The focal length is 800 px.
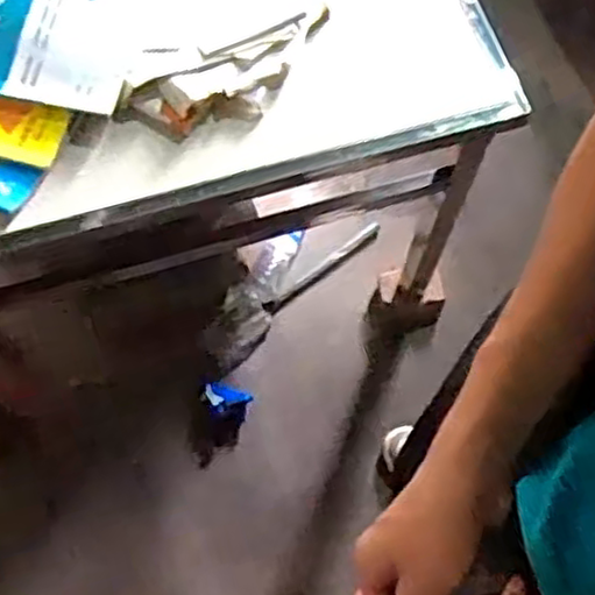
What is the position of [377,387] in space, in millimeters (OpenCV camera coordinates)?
(138, 153, 1374)

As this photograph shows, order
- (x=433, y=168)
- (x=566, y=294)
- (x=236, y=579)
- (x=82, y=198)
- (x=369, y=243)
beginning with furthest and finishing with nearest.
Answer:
(x=369, y=243) → (x=236, y=579) → (x=433, y=168) → (x=82, y=198) → (x=566, y=294)

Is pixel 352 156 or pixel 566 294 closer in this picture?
pixel 566 294

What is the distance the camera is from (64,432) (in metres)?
1.249

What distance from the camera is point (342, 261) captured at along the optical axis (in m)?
1.433

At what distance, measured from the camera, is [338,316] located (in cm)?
140.7

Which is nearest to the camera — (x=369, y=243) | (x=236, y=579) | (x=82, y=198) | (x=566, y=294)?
(x=566, y=294)

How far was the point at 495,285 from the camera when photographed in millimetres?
1447

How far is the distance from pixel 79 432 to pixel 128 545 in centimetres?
19.1

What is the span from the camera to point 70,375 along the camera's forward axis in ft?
4.056

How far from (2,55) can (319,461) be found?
2.615 feet

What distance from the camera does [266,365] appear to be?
1.370 metres

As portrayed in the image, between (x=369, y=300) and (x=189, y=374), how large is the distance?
1.104ft

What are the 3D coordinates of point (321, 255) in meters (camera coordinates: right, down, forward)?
(0.044, -0.076, 1.428)

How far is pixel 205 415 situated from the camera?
1332mm

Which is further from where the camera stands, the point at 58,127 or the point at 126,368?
the point at 126,368

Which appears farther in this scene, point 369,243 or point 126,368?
point 369,243

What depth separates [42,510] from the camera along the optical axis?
1298mm

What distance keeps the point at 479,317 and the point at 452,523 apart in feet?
3.376

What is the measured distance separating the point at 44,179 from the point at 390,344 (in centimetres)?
73.1

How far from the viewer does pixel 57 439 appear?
1.245m

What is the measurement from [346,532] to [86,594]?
40.9 centimetres

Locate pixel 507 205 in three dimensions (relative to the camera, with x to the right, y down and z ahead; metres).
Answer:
(0.383, -0.168, 1.445)
